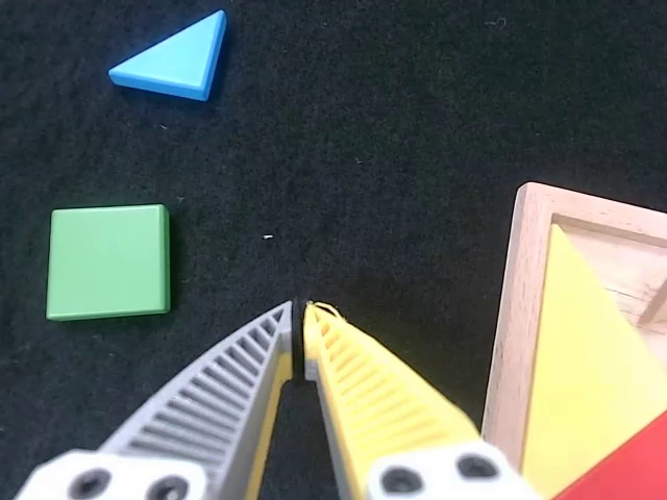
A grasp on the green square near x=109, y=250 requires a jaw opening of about 3.6 cm.
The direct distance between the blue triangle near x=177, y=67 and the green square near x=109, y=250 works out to 7.0 cm.
